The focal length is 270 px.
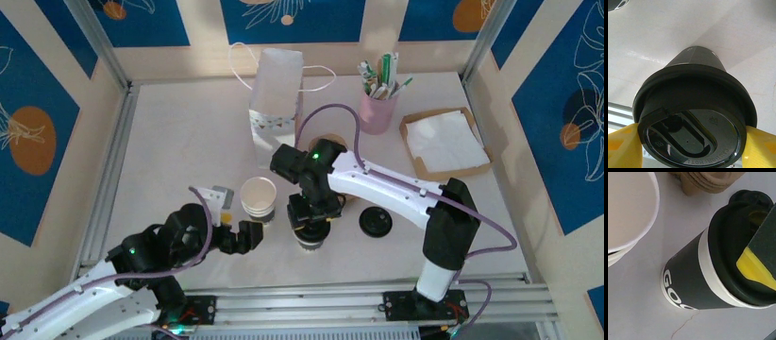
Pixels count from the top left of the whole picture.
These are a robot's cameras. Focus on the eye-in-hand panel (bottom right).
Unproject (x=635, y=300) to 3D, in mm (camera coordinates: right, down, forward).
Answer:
(-60, 47, 281)

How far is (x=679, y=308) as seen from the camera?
12.14 inches

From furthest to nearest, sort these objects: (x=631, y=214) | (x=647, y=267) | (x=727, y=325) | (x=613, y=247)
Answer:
(x=727, y=325)
(x=647, y=267)
(x=631, y=214)
(x=613, y=247)

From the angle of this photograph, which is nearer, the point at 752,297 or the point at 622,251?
the point at 622,251

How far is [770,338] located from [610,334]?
0.720 feet

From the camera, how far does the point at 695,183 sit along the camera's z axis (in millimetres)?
325

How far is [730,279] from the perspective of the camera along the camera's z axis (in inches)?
8.11

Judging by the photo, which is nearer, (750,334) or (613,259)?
(613,259)

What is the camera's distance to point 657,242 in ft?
1.05

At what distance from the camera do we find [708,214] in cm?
38.7

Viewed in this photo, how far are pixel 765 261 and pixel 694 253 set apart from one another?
0.08m

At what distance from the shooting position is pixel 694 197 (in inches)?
15.04

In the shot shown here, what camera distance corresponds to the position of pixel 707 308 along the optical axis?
0.864 feet

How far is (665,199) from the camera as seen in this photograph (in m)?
0.35

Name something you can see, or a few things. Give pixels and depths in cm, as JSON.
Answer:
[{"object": "takeout coffee", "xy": [690, 276], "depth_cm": 24.6}]

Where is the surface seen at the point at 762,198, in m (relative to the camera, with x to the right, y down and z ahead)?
(0.108, -0.090, 0.433)

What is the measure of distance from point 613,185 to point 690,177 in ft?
0.51

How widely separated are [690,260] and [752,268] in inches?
3.02
